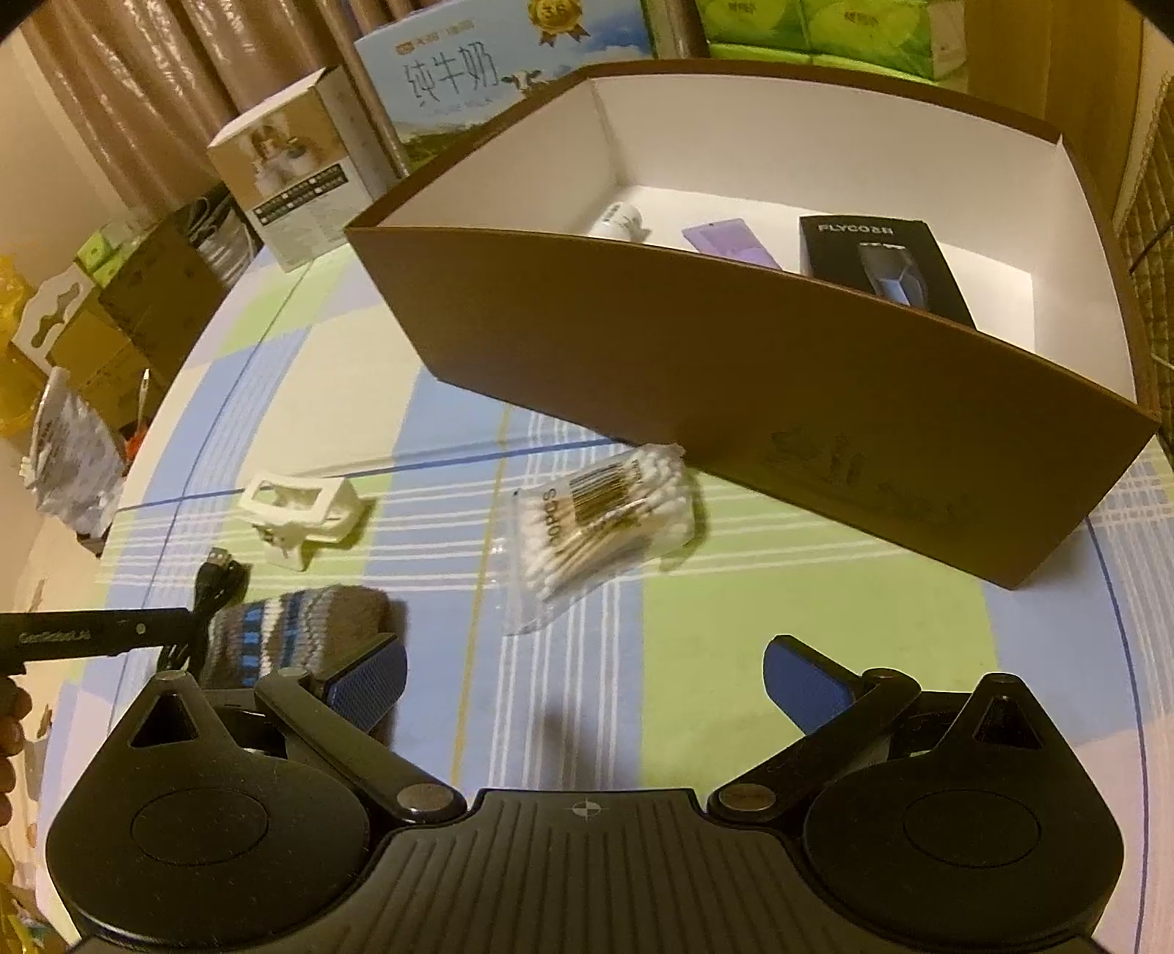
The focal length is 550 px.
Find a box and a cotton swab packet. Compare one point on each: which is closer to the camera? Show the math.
Box: pixel (303, 164), depth ~ 40.8 cm
Cotton swab packet: pixel (621, 511), depth ~ 22.1 cm
Depths: 22.1 < 40.8
Closer: cotton swab packet
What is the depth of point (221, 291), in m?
1.134
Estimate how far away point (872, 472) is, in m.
0.179
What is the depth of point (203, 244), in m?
1.047
